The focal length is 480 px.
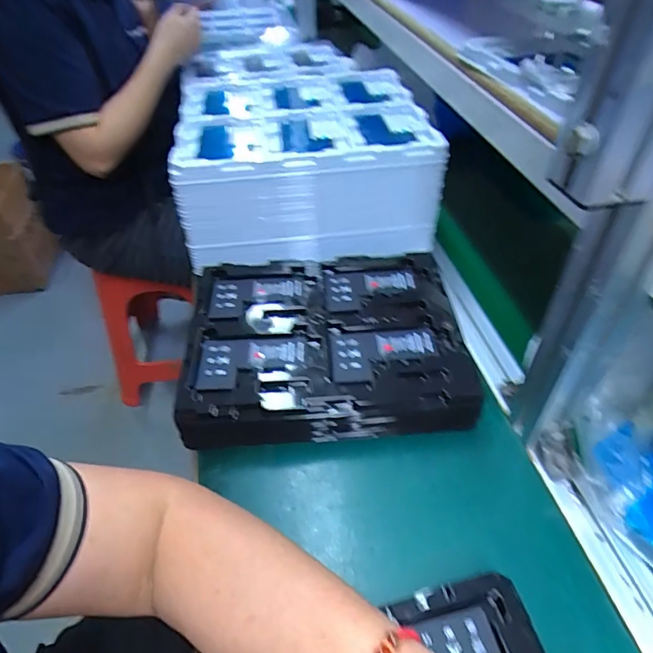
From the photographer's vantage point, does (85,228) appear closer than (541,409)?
No

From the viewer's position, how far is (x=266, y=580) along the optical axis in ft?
0.954

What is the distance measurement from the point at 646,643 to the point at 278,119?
25.91 inches

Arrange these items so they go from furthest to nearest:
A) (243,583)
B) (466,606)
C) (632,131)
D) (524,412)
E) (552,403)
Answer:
(524,412)
(552,403)
(466,606)
(243,583)
(632,131)

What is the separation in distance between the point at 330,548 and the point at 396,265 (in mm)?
324

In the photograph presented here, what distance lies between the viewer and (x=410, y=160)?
22.07 inches

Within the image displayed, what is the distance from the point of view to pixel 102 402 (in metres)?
1.411

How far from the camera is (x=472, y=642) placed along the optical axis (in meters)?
0.307

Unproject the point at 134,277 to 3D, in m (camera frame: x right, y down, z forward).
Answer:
(-0.430, -0.110, 1.063)

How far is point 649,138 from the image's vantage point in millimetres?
240

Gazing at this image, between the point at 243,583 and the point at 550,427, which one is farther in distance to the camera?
the point at 550,427

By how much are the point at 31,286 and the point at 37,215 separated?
0.267 m

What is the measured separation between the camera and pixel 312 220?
596 mm

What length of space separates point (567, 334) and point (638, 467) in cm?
12.9

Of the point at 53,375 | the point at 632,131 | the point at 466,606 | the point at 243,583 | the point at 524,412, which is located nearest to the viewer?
the point at 632,131

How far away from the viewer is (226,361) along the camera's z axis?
0.462m

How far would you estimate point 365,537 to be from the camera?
0.389 m

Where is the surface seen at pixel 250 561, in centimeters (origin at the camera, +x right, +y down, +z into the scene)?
(-4.8, 14.9, 30.1)

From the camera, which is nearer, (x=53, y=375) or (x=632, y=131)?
(x=632, y=131)

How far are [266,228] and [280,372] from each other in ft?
0.736

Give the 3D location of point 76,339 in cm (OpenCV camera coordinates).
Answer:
(-88.9, 4.6, 169.0)

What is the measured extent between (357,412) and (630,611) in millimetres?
251

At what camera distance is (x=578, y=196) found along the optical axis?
0.264 meters
